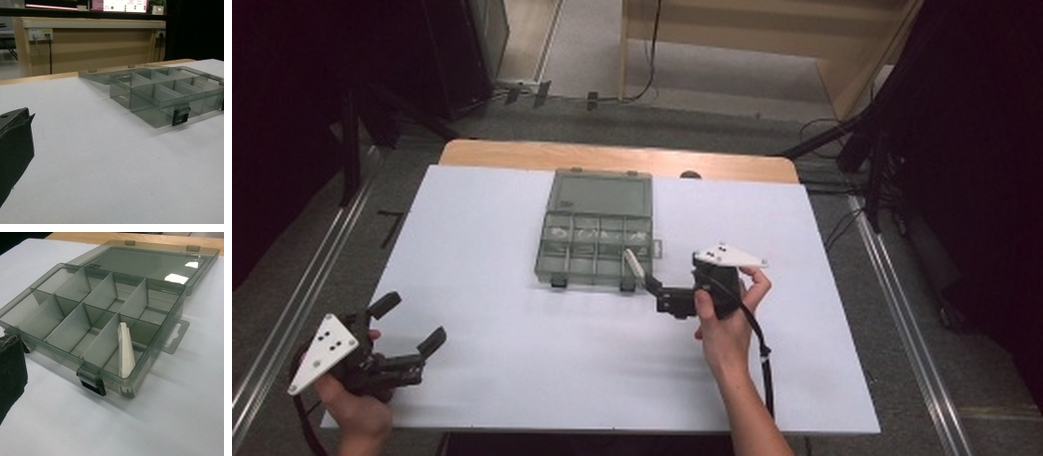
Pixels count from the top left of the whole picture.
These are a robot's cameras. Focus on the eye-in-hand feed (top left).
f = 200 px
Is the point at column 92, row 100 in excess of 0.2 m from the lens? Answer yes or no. yes
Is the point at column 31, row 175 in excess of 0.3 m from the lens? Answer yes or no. no
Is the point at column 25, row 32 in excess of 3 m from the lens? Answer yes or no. no
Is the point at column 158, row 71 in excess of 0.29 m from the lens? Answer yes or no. yes
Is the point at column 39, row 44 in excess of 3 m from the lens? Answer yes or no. no
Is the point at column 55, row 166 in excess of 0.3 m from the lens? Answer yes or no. no
